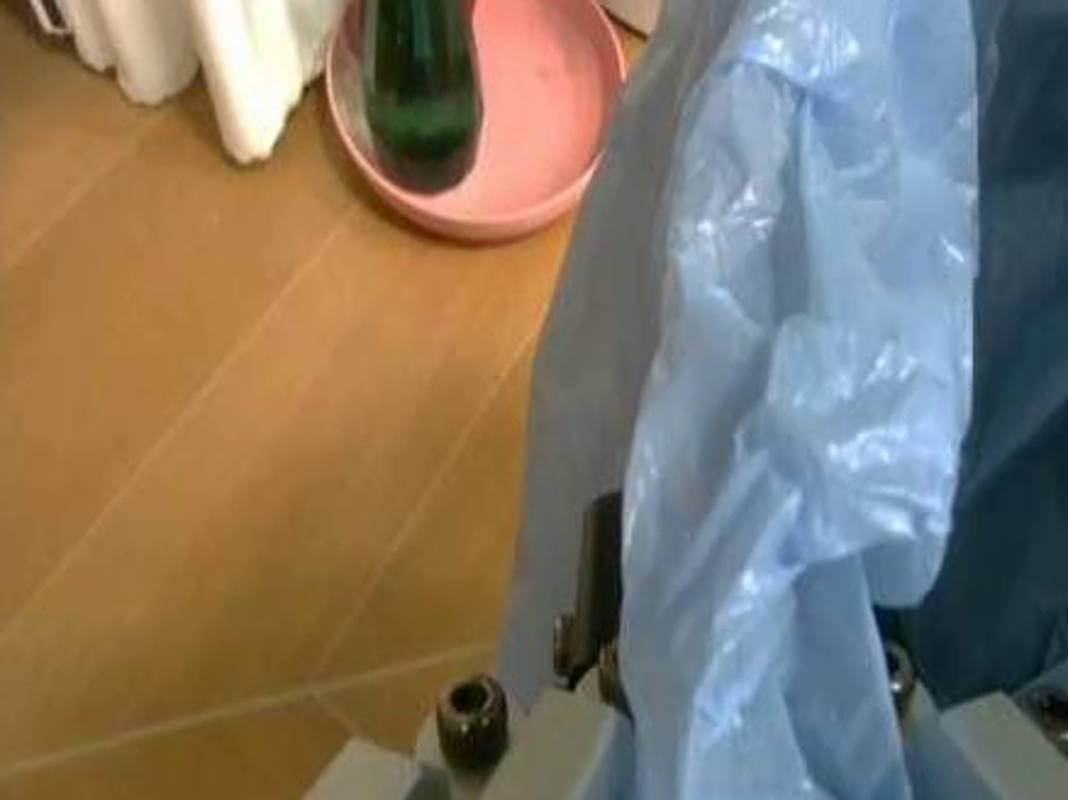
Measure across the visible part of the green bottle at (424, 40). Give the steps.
Real size ~ 6.3 cm
Opposite edges: (366, 40), (471, 40)
Apparent size = 471 - 366 = 105 px
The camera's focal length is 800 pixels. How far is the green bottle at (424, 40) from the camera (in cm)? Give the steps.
Distance = focal length * real size / apparent size = 800 * 6.3 / 105 = 48.0 cm
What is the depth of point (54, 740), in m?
0.405
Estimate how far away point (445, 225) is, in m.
0.529
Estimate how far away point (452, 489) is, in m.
0.488
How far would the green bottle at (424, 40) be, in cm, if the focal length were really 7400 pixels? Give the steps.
Distance = focal length * real size / apparent size = 7400 * 6.3 / 105 = 444.0 cm
